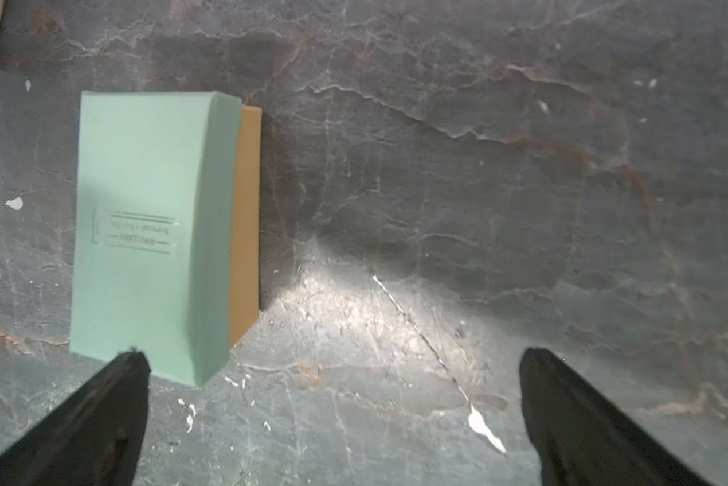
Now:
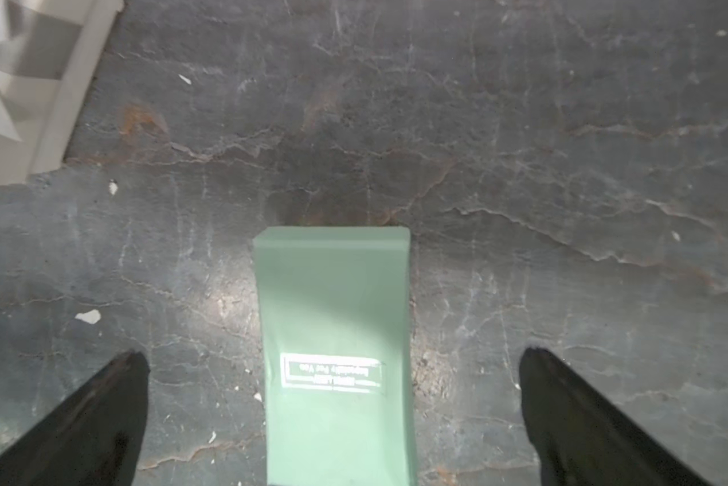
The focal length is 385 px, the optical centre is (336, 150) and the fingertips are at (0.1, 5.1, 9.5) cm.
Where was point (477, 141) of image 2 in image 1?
[327, 13]
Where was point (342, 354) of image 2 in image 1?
[145, 211]
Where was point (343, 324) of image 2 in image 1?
[149, 179]
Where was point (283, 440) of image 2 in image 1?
[87, 306]
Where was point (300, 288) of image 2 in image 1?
[116, 144]
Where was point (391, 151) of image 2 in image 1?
[247, 31]
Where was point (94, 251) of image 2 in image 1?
[17, 143]
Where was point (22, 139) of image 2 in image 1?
out of view
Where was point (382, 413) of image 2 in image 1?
[176, 276]
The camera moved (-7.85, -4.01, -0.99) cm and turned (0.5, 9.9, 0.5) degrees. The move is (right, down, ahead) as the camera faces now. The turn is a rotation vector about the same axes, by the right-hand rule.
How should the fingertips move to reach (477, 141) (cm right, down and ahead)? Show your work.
Same point in image 1: (327, 13)
Lens distortion: small
With the camera's turn undone = (327, 13) rotated by (-0.5, -9.9, -0.5) degrees = (258, 15)
Shift in x = 258 - 477 = -219 px
Pixels from centre = 258 - 336 = -78 px
Depth = (focal length * move right - pixels from centre * move ahead) / shift = (385 * (-7.85) - (-78) * (-0.99)) / (-219) = (-3022.25 - 77.22) / (-219) = -3099.47 / (-219) = 14.2 cm
Right of the camera = (x - centre x) * depth / focal length = (477 - 336) * 14.2 / 385 = 5.2 cm
Down from the camera = (y - centre y) * depth / focal length = (141 - 150) * 14.2 / 385 = -0.3 cm
From the fingertips = (right, down, depth) - fingertips = (5.2, -0.3, 14.2) - (0.1, 5.1, 9.5) = (5.1, -5.4, 4.7) cm
Is that point where the fingertips would close? no
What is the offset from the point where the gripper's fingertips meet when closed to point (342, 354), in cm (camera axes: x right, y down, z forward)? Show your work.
Same point in image 1: (145, 211)
Lens distortion: small
With the camera's turn undone = (145, 211) rotated by (-0.5, -9.9, -0.5) degrees = (54, 224)
Shift in x = 54 - 342 = -288 px
Pixels from centre = 54 - 336 = -282 px
Depth = (focal length * move right - pixels from centre * move ahead) / shift = (385 * (-7.85) - (-282) * (-0.99)) / (-288) = (-3022.25 - 279.18) / (-288) = -3301.43 / (-288) = 11.5 cm
Right of the camera ~ 0.2 cm
Down from the camera ~ 5.7 cm
From the fingertips = (right, down, depth) - fingertips = (0.2, 5.7, 11.5) - (0.1, 5.1, 9.5) = (0.1, 0.6, 2.0) cm
Is that point where the fingertips would close? no
